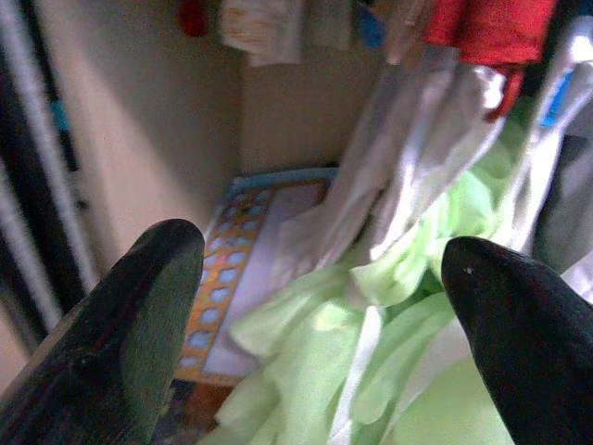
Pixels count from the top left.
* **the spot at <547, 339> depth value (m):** 0.062
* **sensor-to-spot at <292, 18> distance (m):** 0.378
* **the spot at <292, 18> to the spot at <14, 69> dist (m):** 0.250
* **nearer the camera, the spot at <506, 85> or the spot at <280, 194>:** spot at <506, 85>
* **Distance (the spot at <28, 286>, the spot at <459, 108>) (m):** 0.348
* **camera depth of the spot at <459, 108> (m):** 0.230
